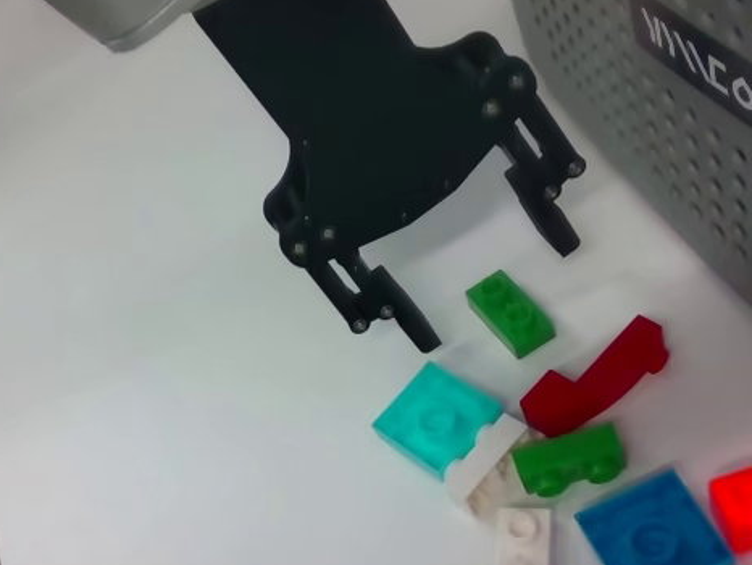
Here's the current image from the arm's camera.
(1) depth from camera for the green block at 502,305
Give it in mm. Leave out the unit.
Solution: 351
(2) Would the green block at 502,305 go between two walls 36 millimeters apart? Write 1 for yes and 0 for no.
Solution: 1
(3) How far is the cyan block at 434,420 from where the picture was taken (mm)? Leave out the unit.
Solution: 334
